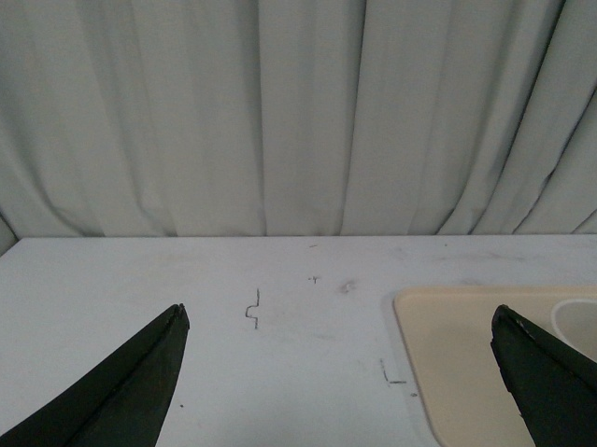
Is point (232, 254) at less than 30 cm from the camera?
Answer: no
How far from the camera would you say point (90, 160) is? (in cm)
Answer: 51.6 cm.
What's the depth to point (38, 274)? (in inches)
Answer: It's 20.9 in away.
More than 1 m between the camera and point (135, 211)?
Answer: no
